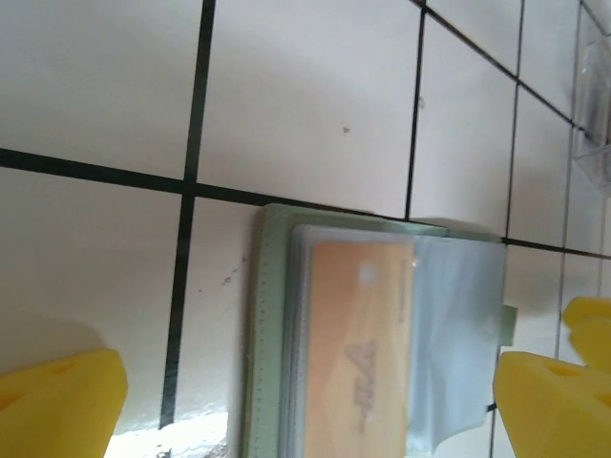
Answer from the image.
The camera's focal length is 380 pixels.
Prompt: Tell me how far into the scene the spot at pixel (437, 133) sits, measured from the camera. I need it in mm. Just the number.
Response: 181

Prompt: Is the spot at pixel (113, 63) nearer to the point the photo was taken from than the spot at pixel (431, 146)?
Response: Yes

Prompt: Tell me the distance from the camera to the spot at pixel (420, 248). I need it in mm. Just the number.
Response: 164

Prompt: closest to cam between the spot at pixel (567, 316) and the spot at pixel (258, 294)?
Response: spot at pixel (258, 294)

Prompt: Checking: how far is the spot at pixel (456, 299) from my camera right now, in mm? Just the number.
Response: 182

